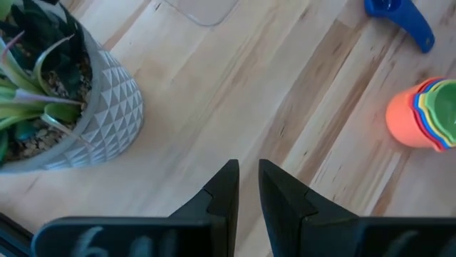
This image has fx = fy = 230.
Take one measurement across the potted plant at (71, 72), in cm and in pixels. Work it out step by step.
True span ~ 11.8 cm
Edges: (71, 16), (71, 166)
Apparent span = 166 - 16 = 150 px
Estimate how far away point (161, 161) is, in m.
0.288
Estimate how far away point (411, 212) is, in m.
0.303
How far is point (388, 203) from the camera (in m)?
0.302
